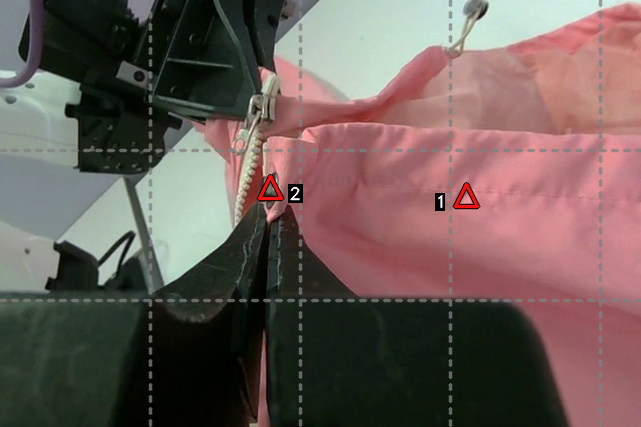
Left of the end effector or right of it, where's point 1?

Right

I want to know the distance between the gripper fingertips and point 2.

About 0.012 m

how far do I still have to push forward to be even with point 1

About 0.020 m

